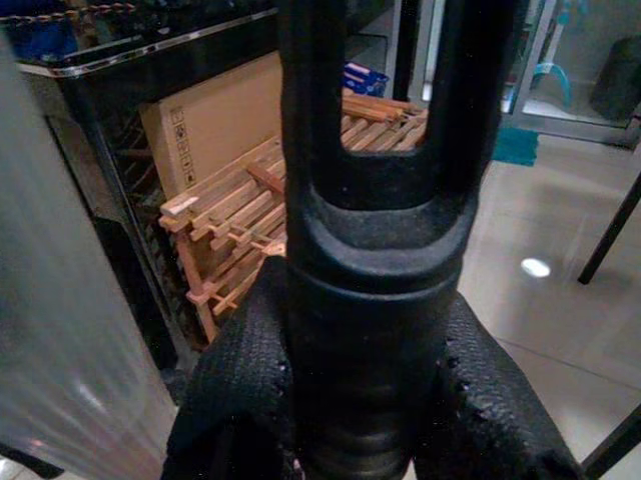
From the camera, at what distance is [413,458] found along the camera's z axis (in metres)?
0.072

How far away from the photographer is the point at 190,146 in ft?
2.371

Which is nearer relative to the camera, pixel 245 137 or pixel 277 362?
pixel 277 362

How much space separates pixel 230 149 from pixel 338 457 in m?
0.813

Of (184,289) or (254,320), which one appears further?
(184,289)

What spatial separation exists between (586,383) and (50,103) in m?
1.134

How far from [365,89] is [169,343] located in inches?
32.36

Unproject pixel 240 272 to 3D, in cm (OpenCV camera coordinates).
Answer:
(-16.3, 7.3, 83.2)

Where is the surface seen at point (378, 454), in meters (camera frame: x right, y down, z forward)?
(0.010, 0.036, 0.067)

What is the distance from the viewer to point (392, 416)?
6.2cm

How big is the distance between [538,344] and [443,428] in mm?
1061

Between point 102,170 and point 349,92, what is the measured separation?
2.272 feet

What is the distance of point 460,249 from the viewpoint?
58 mm

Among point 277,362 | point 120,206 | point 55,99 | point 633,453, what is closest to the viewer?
point 277,362

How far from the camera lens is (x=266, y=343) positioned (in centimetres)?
6.2

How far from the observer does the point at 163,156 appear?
67.3cm

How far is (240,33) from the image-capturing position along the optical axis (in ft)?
2.383

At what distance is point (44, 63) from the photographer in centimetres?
50.0

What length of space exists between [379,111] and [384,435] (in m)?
0.900

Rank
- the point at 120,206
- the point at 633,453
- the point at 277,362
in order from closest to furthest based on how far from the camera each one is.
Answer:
the point at 277,362 → the point at 120,206 → the point at 633,453

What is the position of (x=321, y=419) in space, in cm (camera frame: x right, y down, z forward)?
(0.0, 3.0, 6.5)

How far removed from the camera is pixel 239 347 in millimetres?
62

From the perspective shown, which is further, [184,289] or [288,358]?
[184,289]
